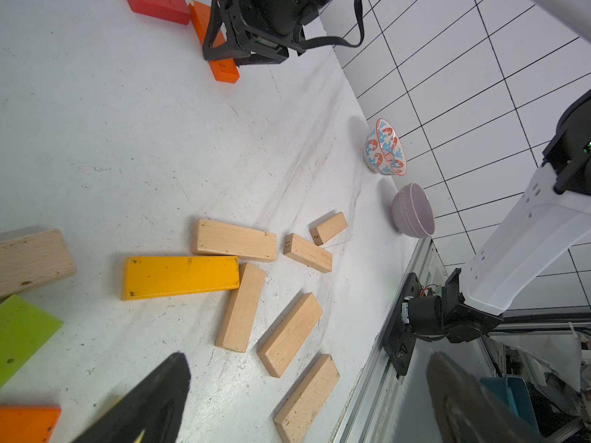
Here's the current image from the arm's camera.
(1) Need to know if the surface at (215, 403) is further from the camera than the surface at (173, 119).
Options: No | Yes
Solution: No
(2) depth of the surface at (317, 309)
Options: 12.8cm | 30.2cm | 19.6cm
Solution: 30.2cm
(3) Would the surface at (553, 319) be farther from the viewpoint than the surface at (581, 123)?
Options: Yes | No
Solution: Yes
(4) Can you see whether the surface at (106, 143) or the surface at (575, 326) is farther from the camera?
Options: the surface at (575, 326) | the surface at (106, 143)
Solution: the surface at (575, 326)
